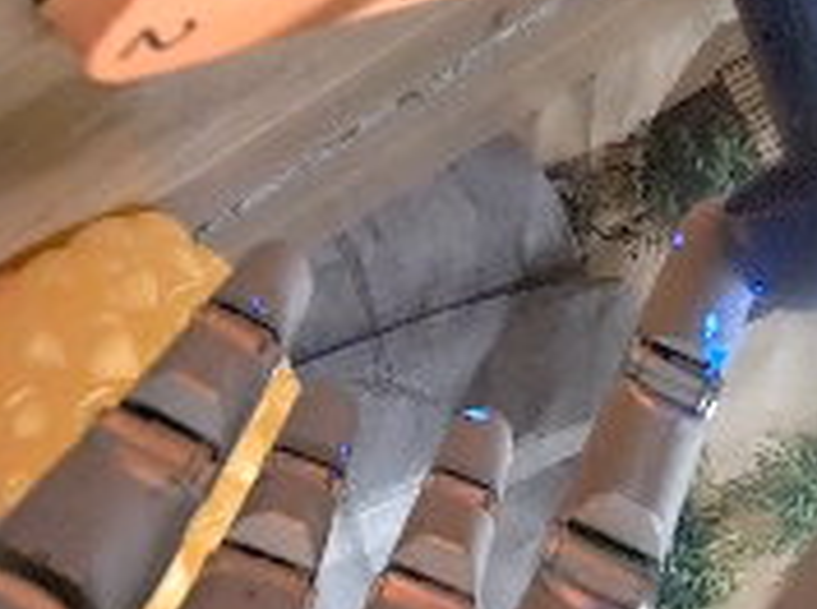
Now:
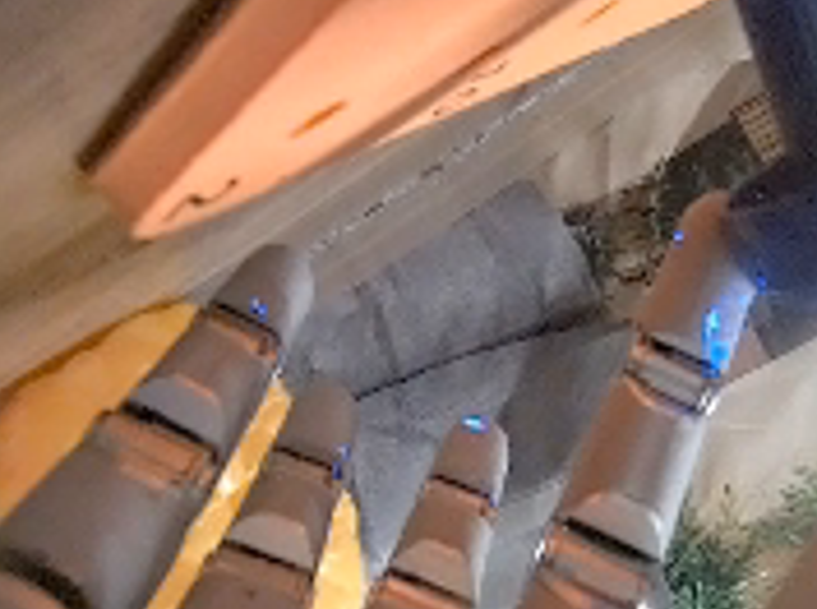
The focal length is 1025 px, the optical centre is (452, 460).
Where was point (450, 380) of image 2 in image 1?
[429, 334]
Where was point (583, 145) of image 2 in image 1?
[567, 101]
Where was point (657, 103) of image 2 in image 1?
[641, 61]
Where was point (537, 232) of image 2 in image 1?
[520, 190]
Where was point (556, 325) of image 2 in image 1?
[536, 280]
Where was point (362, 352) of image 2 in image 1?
[340, 304]
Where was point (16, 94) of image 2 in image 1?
out of view
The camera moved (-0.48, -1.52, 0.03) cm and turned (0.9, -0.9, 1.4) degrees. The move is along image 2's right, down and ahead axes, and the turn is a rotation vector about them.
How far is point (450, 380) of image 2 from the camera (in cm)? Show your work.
In image 1: (429, 334)
Lens distortion: small, but non-square pixels can throw off triangulation
Depth by eye ≈ 61.7 cm
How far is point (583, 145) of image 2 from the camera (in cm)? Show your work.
In image 1: (567, 101)
Lens distortion: small, but non-square pixels can throw off triangulation
Depth by eye ≈ 58.6 cm
